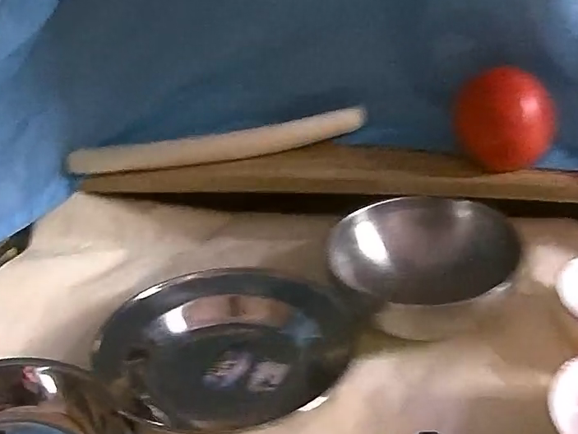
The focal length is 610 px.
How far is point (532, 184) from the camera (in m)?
0.371
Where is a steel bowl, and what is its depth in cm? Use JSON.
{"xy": [425, 254], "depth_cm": 38.7}
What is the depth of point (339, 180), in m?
0.427
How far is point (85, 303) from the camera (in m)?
0.467
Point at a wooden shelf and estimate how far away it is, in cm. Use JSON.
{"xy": [367, 178], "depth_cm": 41.9}
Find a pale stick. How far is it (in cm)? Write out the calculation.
Position in the image: (220, 142)
Endpoints: (67, 169), (363, 122)
Size in the image = √((363 - 67)² + (169 - 122)²) = 300 px
Physical size ≈ 24.8 cm
Depth = focal length × physical size / size in the image = 610 × 24.8 / 300 = 50.4 cm
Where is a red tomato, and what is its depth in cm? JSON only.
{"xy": [503, 118], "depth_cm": 36.3}
